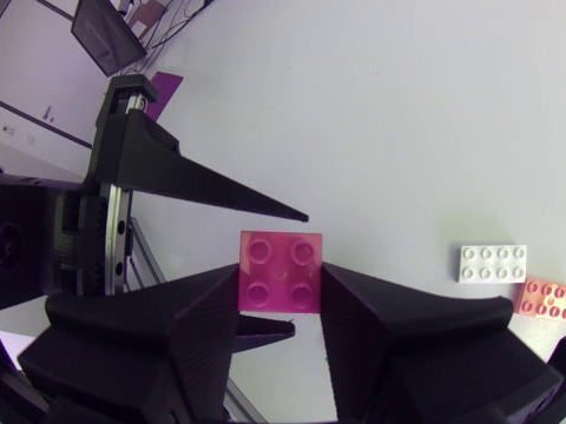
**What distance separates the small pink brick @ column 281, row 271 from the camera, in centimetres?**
9.8

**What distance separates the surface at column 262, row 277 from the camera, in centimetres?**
9.8

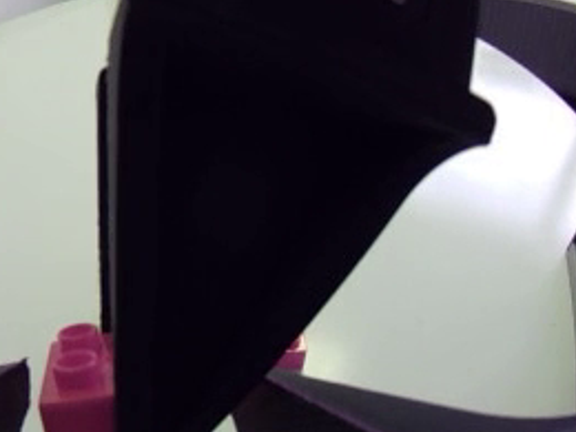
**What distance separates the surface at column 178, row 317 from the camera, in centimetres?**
6.4

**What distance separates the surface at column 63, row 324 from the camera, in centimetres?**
29.1

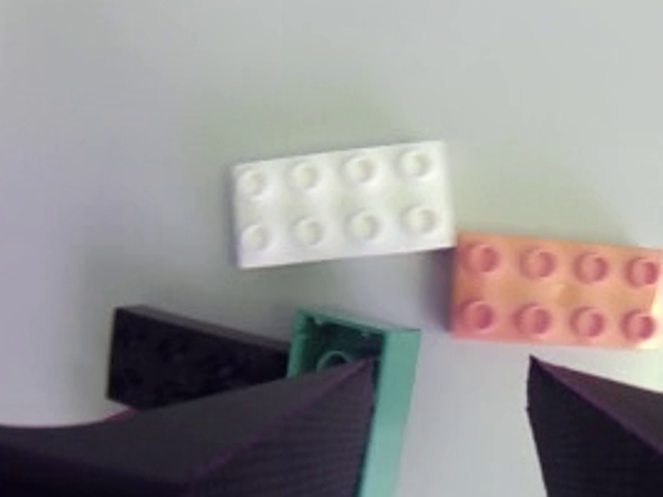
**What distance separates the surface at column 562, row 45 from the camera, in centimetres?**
17.0

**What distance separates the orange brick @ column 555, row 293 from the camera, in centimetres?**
14.9

